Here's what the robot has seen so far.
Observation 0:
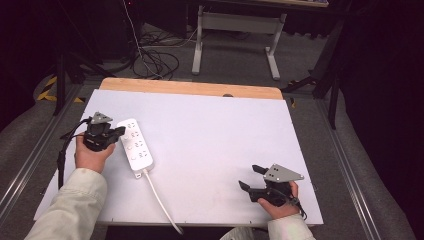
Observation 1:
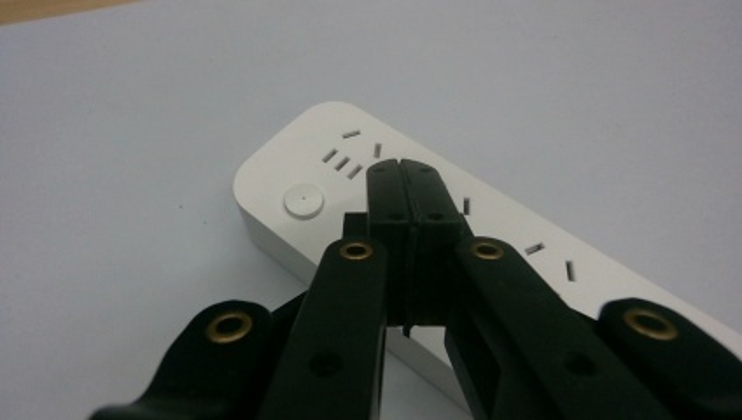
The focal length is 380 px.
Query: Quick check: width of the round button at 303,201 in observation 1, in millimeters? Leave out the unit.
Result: 14
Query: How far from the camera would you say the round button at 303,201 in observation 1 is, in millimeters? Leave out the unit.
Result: 138
